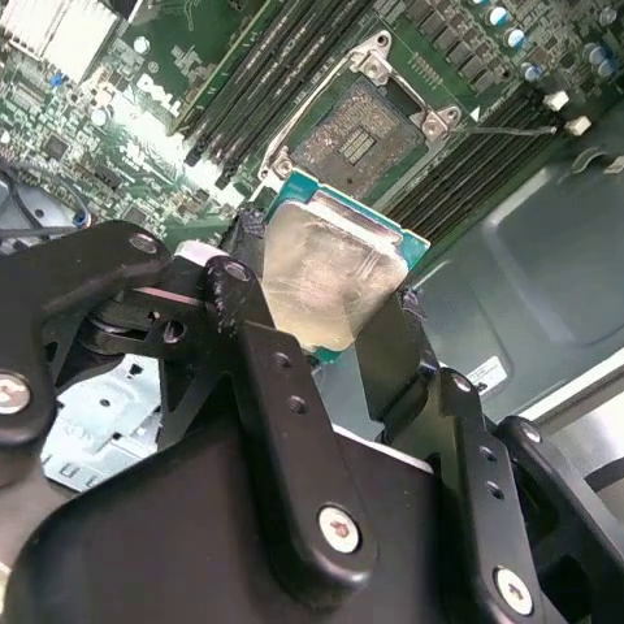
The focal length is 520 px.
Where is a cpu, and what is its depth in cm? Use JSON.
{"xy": [330, 273], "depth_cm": 14.5}
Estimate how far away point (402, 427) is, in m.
0.118
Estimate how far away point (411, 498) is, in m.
0.083
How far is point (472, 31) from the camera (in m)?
0.258
